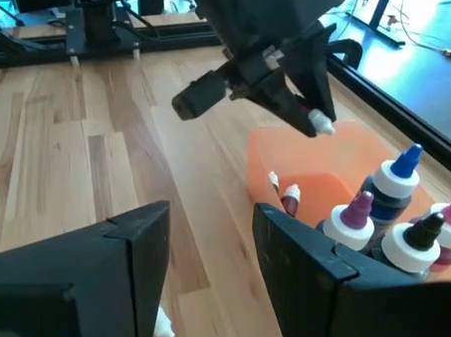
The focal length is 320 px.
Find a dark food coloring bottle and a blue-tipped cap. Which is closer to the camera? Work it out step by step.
Dark food coloring bottle: at (405, 250), depth: about 19.1 cm
Blue-tipped cap: at (403, 167), depth: about 22.8 cm
Depths: 19.1 < 22.8
Closer: dark food coloring bottle
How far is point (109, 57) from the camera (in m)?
0.574
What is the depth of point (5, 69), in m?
0.537
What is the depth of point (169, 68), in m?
0.553
